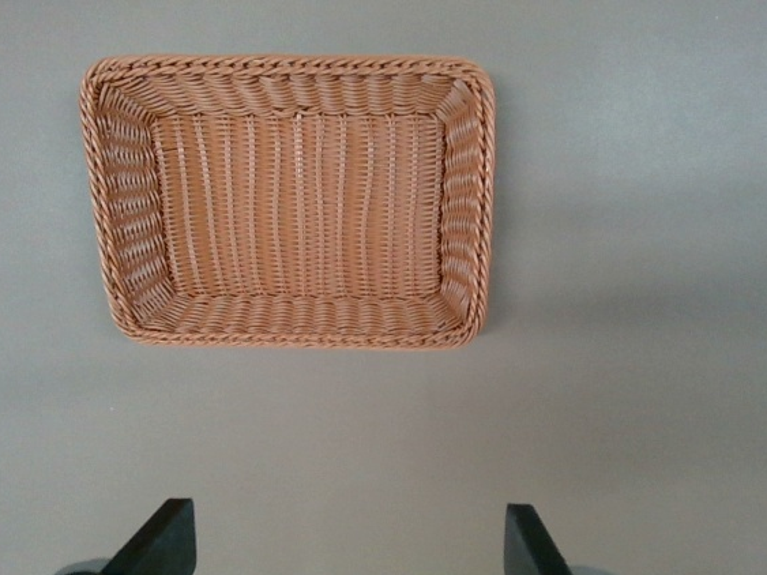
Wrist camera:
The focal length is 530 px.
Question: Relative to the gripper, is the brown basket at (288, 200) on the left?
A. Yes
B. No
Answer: A.

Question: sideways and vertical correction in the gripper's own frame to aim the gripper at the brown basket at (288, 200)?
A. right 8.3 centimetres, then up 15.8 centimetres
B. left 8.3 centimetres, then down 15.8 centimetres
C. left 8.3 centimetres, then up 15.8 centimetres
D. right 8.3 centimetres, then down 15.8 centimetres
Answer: C.

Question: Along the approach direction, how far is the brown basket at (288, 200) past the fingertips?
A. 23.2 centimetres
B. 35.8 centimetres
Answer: B.

